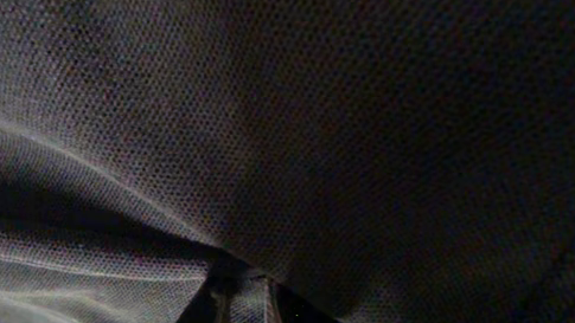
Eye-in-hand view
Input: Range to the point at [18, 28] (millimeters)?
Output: around 66 mm
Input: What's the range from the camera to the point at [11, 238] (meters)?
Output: around 0.095 m
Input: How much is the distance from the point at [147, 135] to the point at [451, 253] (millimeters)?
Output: around 60 mm
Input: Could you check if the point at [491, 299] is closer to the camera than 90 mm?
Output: yes
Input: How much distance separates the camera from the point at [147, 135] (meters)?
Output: around 0.071 m
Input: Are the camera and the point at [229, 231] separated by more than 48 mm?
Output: yes
